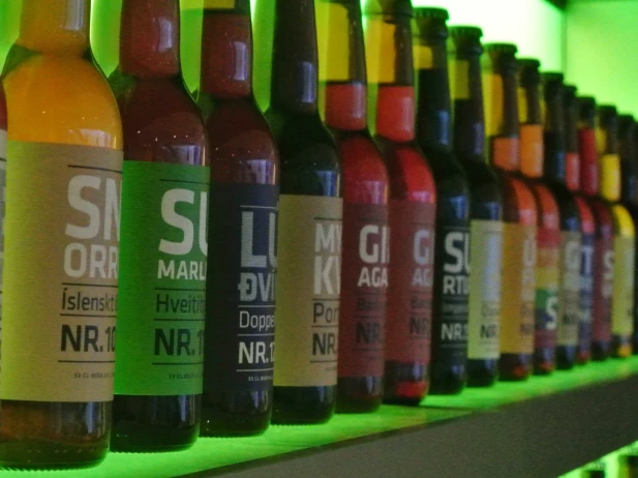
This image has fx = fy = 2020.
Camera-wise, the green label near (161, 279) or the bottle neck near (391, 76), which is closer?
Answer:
The green label.
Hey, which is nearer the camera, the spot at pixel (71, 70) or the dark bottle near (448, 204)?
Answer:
The spot at pixel (71, 70).
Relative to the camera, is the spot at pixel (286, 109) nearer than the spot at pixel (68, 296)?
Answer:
No.
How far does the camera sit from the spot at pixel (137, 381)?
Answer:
83.2 cm.
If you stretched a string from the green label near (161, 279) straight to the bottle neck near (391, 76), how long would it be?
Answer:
33.4 cm.
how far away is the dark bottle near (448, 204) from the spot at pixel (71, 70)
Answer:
40.2 cm.
